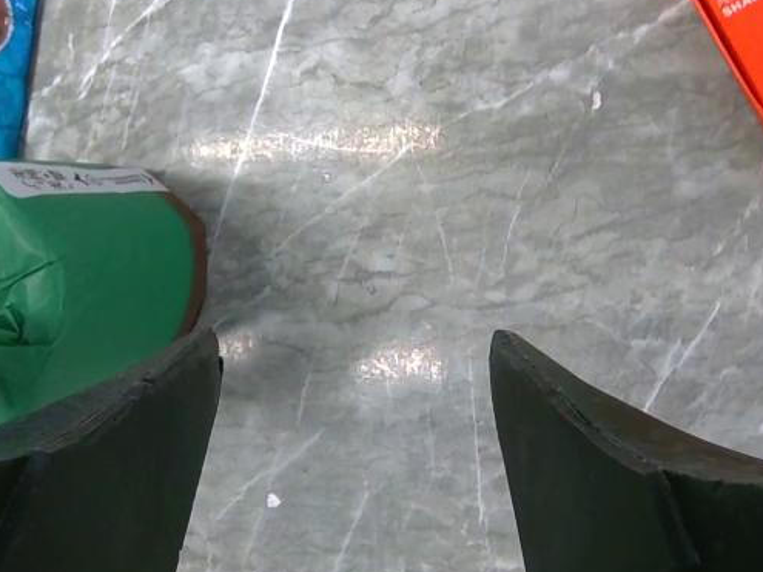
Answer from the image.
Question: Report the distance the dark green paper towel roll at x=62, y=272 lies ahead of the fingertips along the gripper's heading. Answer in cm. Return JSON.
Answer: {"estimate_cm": 6.2}

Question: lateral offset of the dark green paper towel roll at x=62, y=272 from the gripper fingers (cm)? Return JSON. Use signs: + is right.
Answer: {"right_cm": -11.3}

